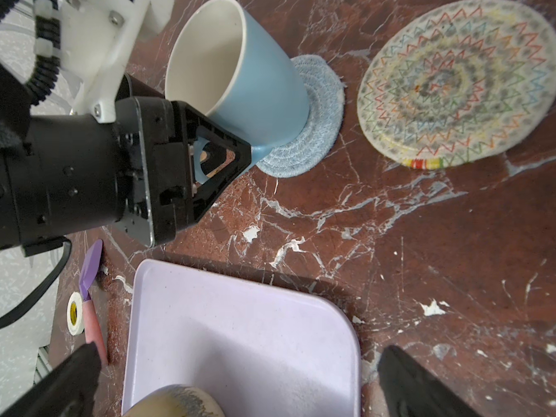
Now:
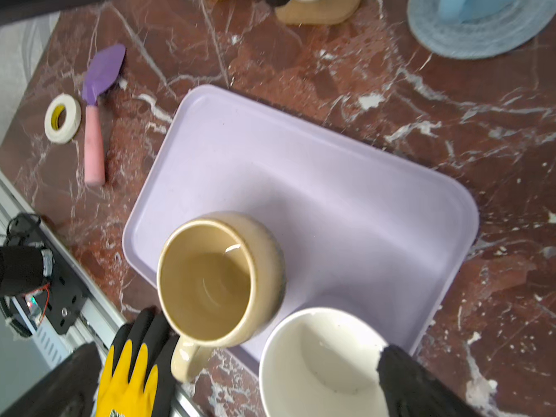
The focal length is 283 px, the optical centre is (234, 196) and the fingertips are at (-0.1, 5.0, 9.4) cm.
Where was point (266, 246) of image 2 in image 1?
out of view
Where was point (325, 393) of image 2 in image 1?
out of view
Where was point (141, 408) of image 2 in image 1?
out of view
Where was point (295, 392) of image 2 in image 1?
out of view
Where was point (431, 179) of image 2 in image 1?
[310, 303]
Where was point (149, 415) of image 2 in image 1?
out of view
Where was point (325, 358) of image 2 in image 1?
out of view
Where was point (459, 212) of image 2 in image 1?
[341, 330]
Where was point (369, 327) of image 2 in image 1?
out of view
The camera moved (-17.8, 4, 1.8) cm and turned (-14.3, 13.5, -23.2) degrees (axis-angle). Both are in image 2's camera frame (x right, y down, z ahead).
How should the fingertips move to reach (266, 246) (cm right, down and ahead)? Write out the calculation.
Match in image 1: out of view, so can't triangulate
Depth by eye ≈ 21.4 cm
Right of the camera ≈ 2.4 cm
Down from the camera ≈ 3.6 cm
From the fingertips = (right, down, depth) - fingertips = (2.4, 3.6, 21.4) - (-0.1, 5.0, 9.4) = (2.5, -1.4, 12.0) cm
Between the fingers? no
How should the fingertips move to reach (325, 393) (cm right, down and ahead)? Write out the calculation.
Match in image 1: out of view, so can't triangulate
Depth by eye ≈ 23.0 cm
Right of the camera ≈ 7.4 cm
Down from the camera ≈ 15.1 cm
From the fingertips = (right, down, depth) - fingertips = (7.4, 15.1, 23.0) - (-0.1, 5.0, 9.4) = (7.5, 10.1, 13.6) cm
Between the fingers? no
